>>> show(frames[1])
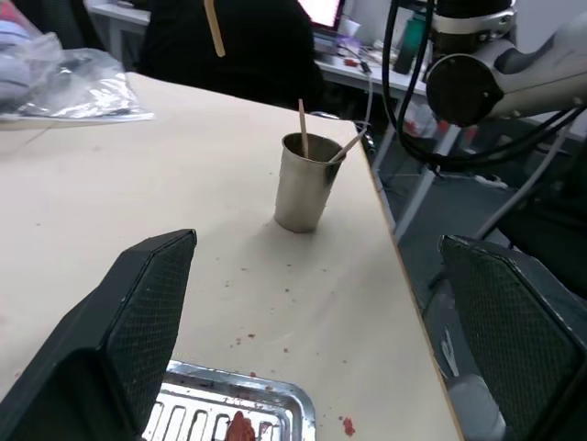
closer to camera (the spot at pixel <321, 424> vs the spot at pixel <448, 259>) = spot at pixel <448, 259>
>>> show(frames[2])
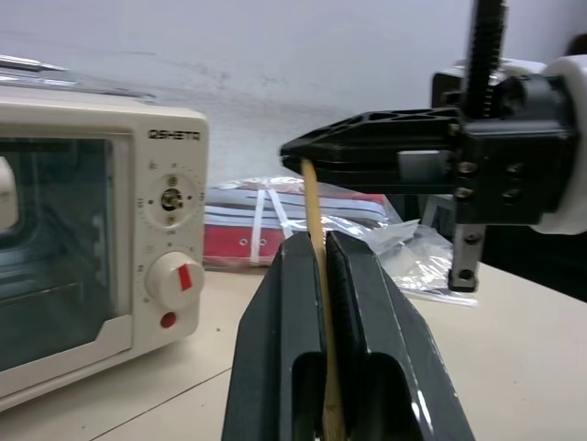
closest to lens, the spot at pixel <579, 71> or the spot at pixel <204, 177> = spot at pixel <579, 71>
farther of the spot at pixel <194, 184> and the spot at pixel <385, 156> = spot at pixel <194, 184>
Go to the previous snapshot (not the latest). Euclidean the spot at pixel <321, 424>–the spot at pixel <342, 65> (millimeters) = 1248
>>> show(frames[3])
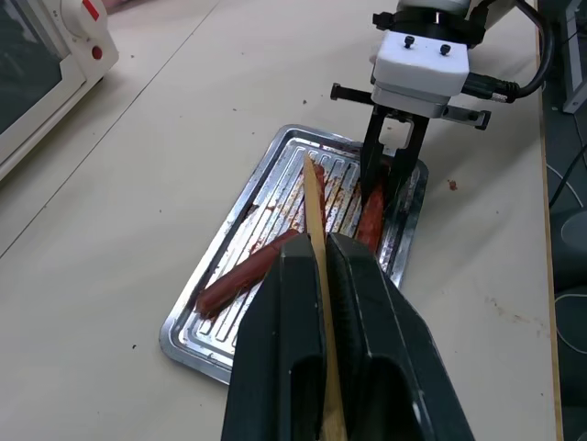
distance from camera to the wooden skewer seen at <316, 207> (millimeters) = 120
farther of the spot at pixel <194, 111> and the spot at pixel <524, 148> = spot at pixel <194, 111>
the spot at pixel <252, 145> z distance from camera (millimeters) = 341
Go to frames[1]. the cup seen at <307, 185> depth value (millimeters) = 333
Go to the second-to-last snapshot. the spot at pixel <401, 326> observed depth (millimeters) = 64
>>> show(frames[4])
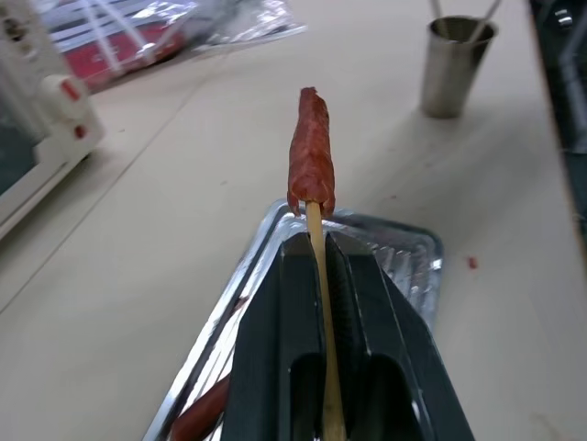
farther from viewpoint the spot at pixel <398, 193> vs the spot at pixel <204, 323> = spot at pixel <398, 193>
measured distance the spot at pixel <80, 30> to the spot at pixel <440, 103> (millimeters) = 448
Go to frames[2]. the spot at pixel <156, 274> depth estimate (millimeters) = 230
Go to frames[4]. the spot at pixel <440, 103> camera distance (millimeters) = 372
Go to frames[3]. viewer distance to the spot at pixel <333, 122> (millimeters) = 351
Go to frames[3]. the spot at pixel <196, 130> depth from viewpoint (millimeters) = 359
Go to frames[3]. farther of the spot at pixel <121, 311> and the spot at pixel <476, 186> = spot at pixel <476, 186>
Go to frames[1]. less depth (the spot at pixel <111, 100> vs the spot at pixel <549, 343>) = spot at pixel <549, 343>
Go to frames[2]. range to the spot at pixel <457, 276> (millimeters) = 160
